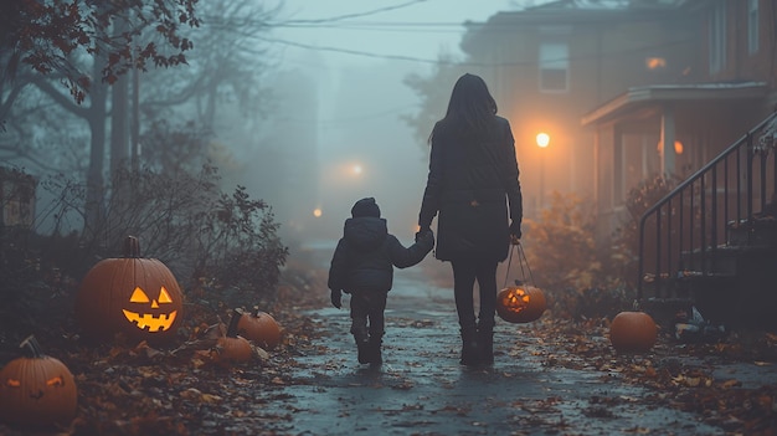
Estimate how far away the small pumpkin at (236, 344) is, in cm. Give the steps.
Endpoints: (235, 310), (235, 364)
True span ≈ 38.1 cm
Apparent span = 364 - 310 = 54 px
Focal length ≈ 1160 px
Distance = focal length × true span / apparent span = 1160 × 38.1 / 54 = 818.4 cm
